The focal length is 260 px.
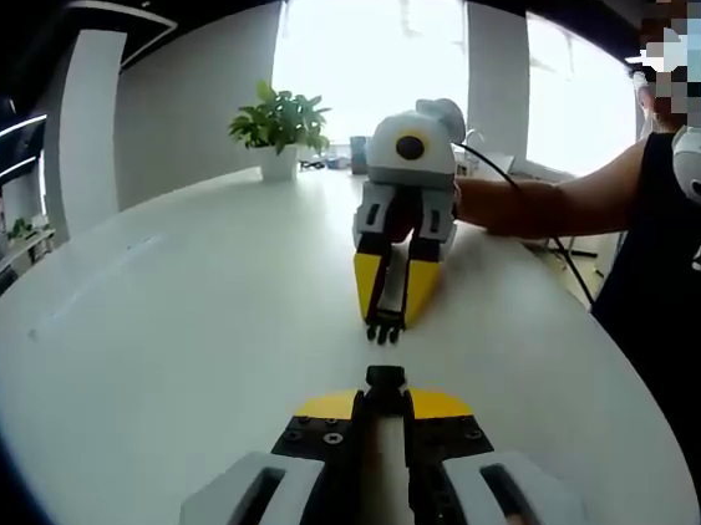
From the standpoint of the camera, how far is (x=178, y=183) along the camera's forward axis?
232.3 centimetres

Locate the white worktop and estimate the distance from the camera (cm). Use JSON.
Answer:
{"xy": [153, 329], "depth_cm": 16.6}

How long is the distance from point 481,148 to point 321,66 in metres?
1.613

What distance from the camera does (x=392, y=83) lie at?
1.904m

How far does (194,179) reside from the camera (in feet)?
7.573

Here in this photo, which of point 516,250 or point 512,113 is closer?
point 516,250

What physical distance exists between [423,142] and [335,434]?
0.188m

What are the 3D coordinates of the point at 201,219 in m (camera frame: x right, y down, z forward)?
(-0.291, -0.083, 0.447)

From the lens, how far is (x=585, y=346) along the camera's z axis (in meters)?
0.131

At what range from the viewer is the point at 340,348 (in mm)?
159

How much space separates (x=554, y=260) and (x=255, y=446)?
9.306ft

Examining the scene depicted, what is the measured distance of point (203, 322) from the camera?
179 mm

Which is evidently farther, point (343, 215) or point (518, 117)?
point (518, 117)

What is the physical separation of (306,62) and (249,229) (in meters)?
2.366

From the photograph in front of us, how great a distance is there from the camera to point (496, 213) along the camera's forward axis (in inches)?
12.15

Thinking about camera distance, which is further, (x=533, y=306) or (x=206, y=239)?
(x=206, y=239)

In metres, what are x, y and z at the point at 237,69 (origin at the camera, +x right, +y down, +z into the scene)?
(-1.136, -1.832, 1.839)

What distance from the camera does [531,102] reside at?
1681 millimetres
